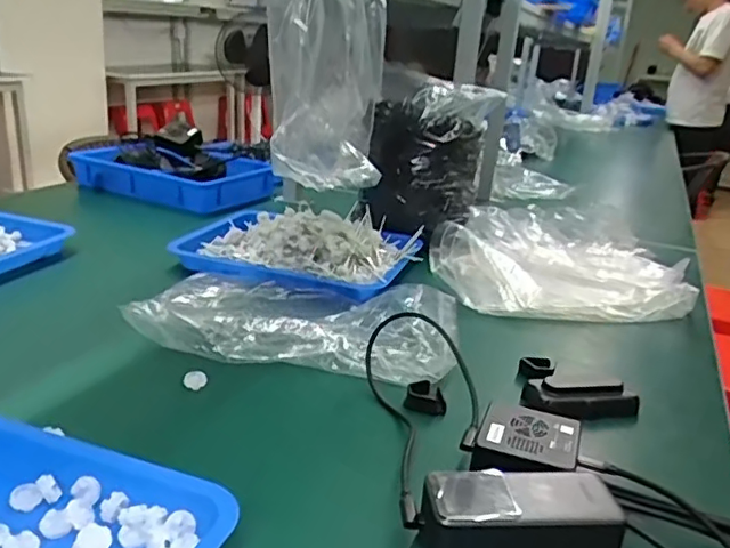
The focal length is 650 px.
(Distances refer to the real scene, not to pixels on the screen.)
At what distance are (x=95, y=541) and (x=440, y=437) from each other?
0.964 feet

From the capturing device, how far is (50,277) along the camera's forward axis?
834 mm

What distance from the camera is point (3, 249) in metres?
0.895

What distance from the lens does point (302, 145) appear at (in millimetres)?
590

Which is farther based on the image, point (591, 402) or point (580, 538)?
point (591, 402)

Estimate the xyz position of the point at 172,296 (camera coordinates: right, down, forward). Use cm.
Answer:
(-23.6, 2.7, 79.6)

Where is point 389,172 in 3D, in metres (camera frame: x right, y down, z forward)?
(0.041, -0.168, 1.078)

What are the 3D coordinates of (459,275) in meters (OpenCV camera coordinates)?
(0.145, 0.003, 0.999)

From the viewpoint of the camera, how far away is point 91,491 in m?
0.459

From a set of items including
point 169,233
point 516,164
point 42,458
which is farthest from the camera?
point 516,164

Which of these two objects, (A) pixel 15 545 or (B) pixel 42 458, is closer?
(A) pixel 15 545

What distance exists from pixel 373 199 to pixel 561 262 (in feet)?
1.042

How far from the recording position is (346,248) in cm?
88.9

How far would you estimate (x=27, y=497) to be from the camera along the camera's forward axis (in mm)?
455

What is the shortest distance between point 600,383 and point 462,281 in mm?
356

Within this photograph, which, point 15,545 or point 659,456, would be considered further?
point 659,456

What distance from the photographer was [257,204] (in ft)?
4.022

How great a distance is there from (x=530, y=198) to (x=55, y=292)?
1.264m

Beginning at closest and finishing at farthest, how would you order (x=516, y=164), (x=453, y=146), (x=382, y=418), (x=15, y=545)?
(x=15, y=545) → (x=382, y=418) → (x=453, y=146) → (x=516, y=164)

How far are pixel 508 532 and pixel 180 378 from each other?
354mm

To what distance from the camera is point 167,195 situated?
3.990 feet

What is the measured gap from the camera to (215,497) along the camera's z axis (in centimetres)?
44.1
